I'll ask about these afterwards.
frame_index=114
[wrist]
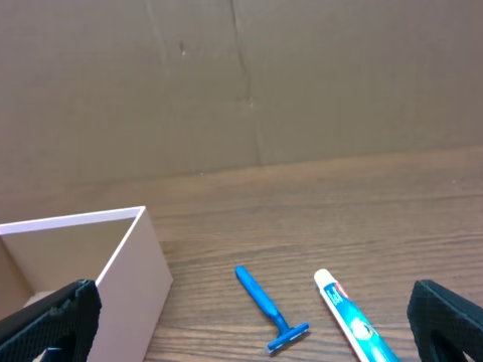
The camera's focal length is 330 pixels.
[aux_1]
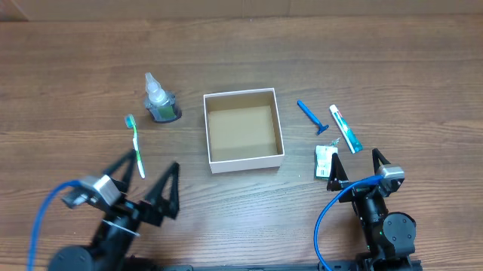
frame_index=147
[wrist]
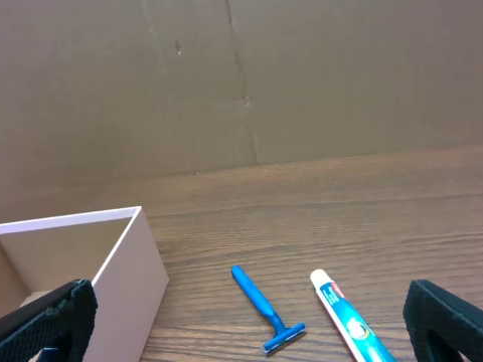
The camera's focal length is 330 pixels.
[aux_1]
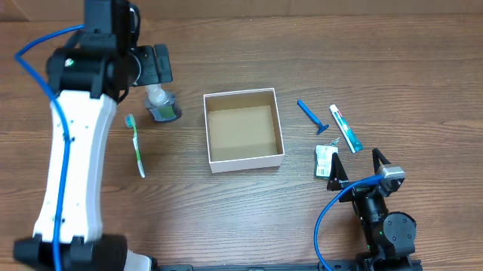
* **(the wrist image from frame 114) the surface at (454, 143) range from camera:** 57 centimetres
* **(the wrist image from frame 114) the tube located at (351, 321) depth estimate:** 27 centimetres
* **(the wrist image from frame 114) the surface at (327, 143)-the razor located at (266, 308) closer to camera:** the razor located at (266, 308)
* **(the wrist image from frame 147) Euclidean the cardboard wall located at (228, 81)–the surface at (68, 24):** 30 centimetres
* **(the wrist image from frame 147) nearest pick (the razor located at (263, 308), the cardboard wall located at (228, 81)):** the razor
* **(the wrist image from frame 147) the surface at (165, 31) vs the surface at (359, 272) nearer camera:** the surface at (359, 272)
